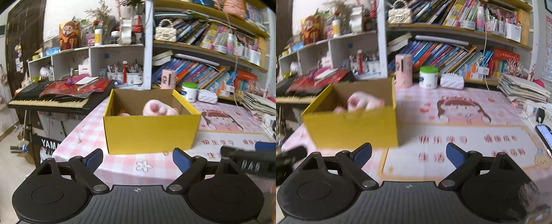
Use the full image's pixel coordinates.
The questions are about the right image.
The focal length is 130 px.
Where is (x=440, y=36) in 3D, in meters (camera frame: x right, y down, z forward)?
(0.161, -0.444, 0.694)

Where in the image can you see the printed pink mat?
[467,141]

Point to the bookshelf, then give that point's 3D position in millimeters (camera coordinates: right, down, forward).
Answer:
(458, 29), at (236, -430, 578)

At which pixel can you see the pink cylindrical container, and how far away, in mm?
[403, 70], 624 mm

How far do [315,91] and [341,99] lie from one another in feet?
0.785

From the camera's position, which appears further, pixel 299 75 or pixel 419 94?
pixel 299 75

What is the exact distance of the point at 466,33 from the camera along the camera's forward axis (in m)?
0.652

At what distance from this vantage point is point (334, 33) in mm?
666

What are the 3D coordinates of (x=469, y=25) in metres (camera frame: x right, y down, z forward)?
(0.288, -0.439, 0.542)

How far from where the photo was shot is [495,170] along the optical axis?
6.0 centimetres

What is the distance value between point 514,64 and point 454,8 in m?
0.505

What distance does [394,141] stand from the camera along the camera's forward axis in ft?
1.043

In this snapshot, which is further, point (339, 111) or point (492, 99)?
point (492, 99)

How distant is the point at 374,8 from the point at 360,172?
2.907 ft

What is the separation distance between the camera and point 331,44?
715mm

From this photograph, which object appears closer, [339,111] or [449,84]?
[339,111]

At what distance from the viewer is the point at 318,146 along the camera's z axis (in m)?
0.294

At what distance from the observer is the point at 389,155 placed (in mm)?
309

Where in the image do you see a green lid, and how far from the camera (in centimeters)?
(428, 69), 62.3 centimeters

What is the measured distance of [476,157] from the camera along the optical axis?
0.079 metres

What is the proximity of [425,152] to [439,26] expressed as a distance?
610 millimetres
